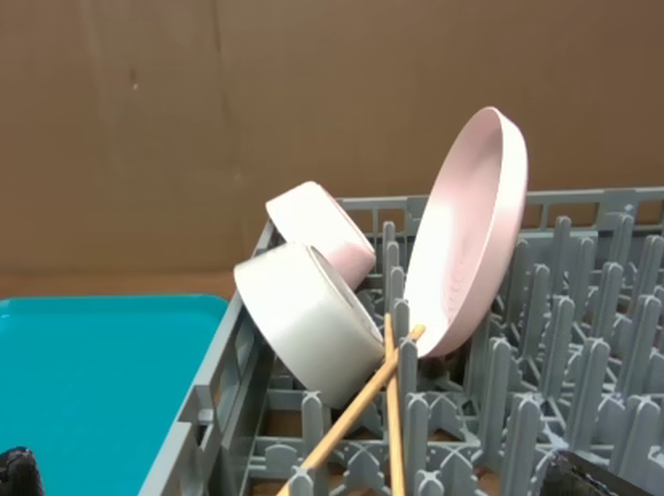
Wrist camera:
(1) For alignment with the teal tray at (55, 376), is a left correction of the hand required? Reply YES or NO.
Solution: YES.
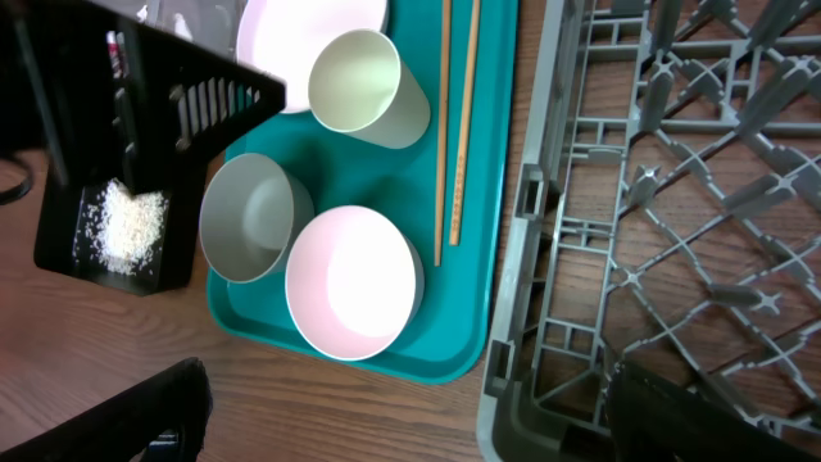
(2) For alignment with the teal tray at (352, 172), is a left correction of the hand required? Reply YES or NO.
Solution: YES.
